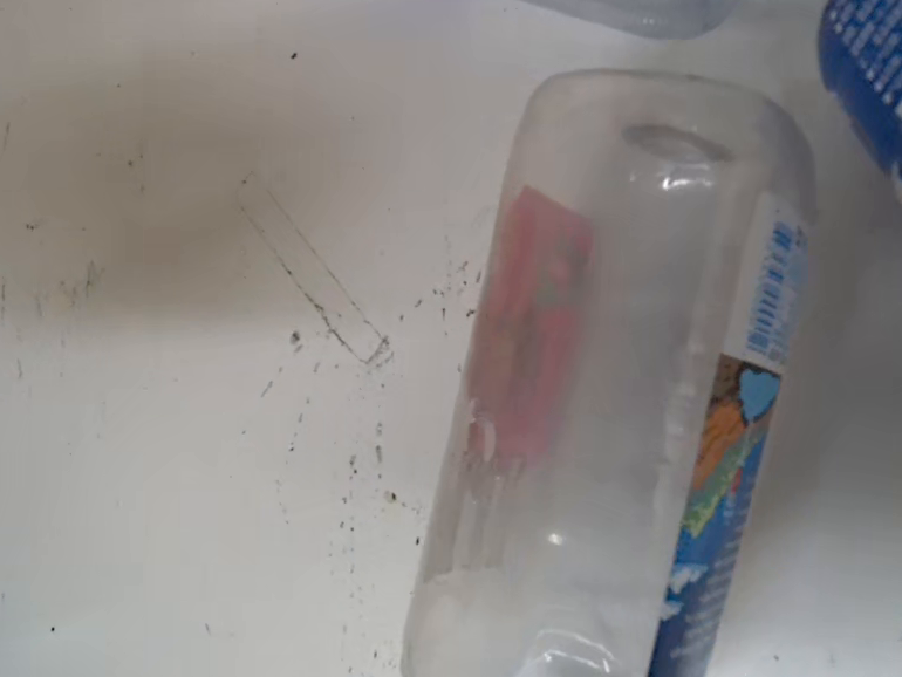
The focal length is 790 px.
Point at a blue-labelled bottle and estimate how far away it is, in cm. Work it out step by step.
Position in the image: (647, 269)
Opposite edges: (441, 480), (737, 547)
Size in pixels = √((737 − 441)² + (547 − 480)²) = 303 px
Physical size ≈ 6.4 cm
Depth = focal length × physical size / size in pixels = 790 × 6.4 / 303 = 16.7 cm
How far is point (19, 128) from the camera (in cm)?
33.6
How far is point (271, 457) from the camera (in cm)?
26.6
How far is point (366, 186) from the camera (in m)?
0.256
